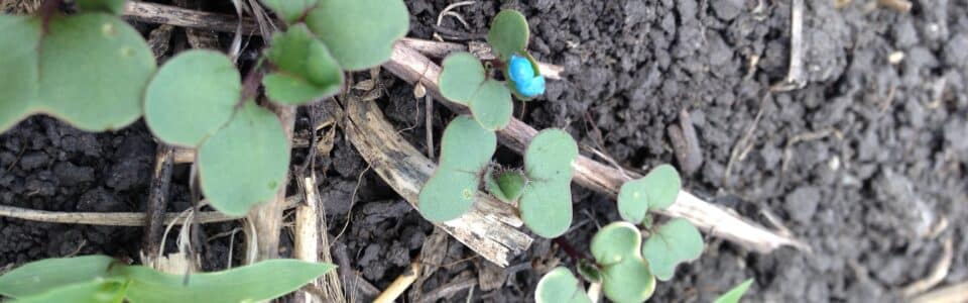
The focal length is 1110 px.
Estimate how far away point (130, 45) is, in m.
0.112
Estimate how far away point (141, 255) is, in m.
0.130
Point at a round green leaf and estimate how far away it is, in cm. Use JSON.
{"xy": [94, 71], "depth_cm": 11.1}
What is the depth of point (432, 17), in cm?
14.7
